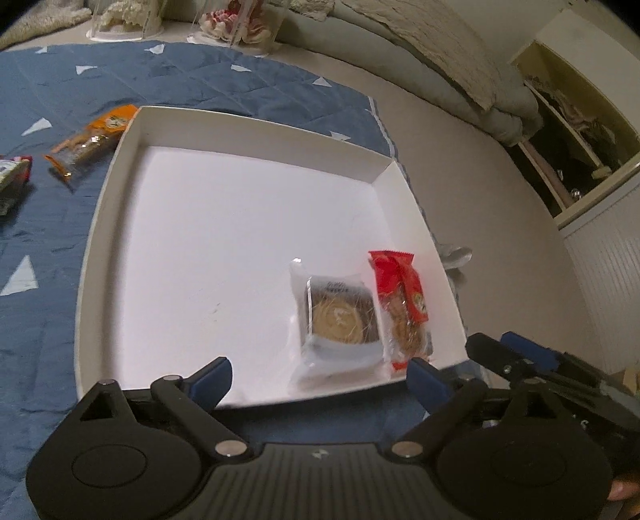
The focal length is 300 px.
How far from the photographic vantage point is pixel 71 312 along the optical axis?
0.166m

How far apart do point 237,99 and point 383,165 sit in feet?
0.761

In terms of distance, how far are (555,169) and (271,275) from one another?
4.676 ft

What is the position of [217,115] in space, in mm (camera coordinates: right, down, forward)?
(-105, -183, 258)

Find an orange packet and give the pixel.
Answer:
(92,140)

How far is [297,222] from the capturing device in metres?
0.304

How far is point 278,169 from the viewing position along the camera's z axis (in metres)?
0.328

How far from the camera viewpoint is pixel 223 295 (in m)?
0.233

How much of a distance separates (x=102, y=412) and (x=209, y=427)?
0.043m

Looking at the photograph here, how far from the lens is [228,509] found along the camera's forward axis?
41 mm

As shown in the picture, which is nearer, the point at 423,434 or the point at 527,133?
the point at 423,434

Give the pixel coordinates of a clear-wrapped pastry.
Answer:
(340, 319)

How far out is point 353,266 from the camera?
1.026 feet

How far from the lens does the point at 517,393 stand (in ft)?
0.258

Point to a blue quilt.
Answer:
(40, 340)

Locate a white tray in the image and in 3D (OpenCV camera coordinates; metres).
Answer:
[99,239], at (-0.157, -0.038, 0.169)

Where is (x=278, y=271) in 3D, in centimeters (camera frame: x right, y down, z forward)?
(-3.7, -1.9, 26.7)

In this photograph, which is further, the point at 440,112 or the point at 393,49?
the point at 440,112

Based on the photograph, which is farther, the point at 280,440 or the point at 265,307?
the point at 265,307

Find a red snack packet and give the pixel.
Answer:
(403, 301)

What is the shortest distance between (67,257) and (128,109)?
190mm

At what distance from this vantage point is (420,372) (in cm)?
12.7
